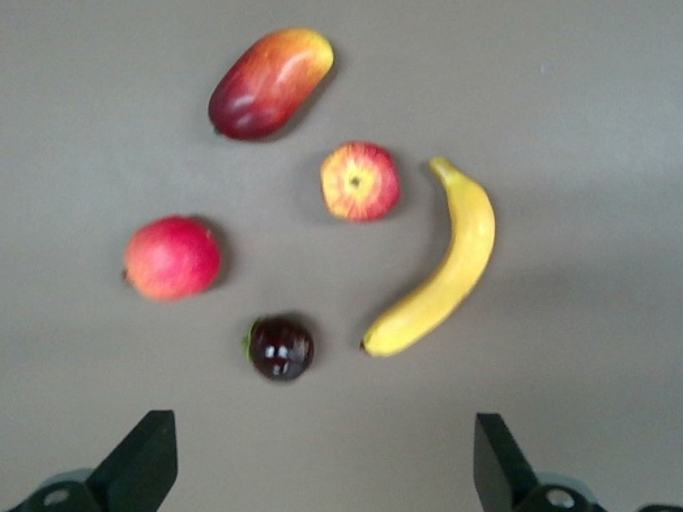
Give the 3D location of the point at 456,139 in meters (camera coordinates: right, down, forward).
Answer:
(0.108, -0.109, 0.469)

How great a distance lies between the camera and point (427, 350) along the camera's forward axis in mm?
495

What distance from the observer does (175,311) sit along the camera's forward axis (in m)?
0.502

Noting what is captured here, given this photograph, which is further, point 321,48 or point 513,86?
point 513,86

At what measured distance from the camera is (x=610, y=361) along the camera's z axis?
487 millimetres

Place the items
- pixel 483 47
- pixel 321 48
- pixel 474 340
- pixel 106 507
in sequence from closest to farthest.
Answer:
pixel 106 507
pixel 321 48
pixel 483 47
pixel 474 340

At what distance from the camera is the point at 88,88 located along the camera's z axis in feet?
1.568

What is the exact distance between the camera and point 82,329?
509 mm

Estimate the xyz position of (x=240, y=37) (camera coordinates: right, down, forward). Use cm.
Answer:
(-9.3, -20.3, 46.7)

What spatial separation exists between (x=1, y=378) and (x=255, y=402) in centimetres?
25.8

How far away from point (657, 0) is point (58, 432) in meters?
0.713

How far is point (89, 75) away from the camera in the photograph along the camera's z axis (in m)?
0.476

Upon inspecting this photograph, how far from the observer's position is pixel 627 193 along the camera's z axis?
1.529 ft

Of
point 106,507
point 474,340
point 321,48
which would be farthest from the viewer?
point 474,340

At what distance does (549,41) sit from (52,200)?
1.614ft

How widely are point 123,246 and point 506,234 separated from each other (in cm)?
36.9

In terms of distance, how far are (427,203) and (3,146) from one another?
0.409m

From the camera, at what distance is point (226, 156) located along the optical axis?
18.95 inches

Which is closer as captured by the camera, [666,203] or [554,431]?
[666,203]

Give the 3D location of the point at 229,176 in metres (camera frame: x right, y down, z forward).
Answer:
(-0.106, -0.075, 0.484)

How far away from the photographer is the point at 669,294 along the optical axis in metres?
0.476

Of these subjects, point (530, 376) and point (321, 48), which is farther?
point (530, 376)

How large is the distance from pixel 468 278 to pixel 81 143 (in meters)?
0.384
